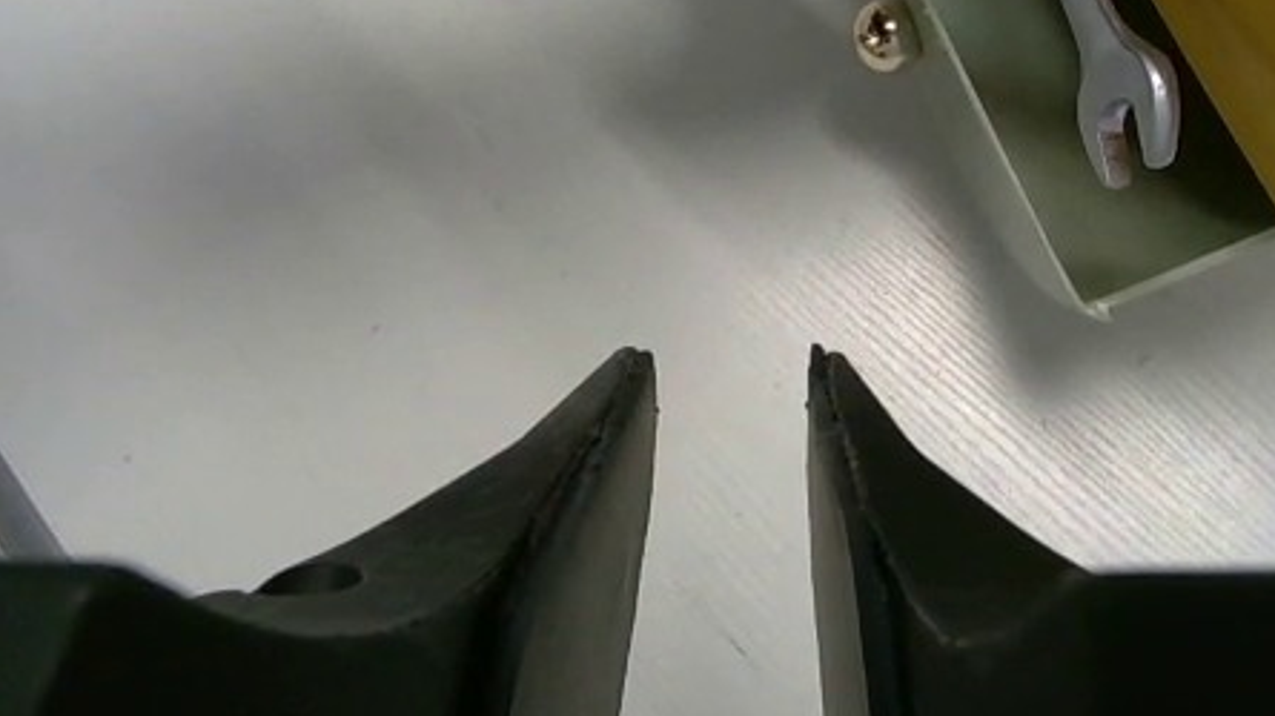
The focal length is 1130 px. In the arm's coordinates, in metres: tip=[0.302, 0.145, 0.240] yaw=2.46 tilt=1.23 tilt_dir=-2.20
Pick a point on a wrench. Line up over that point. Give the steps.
Wrench: at (1130, 78)
Where the gripper would land: (849, 534)
Offset right in the image ≈ 0.073 m
Offset up in the image ≈ 0.084 m
Image right, in the arm's axes = (cos(yaw), sin(yaw)) = (cos(2.46), sin(2.46)) = (-0.777, 0.630)
Image up, in the arm's axes = (-sin(yaw), cos(yaw)) = (-0.630, -0.777)
Move = offset right * image right + offset up * image up = 0.073 * (-0.777, 0.630) + 0.084 * (-0.630, -0.777) = (-0.110, -0.019) m
Target = tip + move = (0.302, 0.145) + (-0.110, -0.019) = (0.192, 0.126) m
Distance to move = sqrt((-0.110)^2 + (-0.019)^2) = 0.112 m
Already lined up (within 0.02 m)? 0.112 >= 0.02, so no
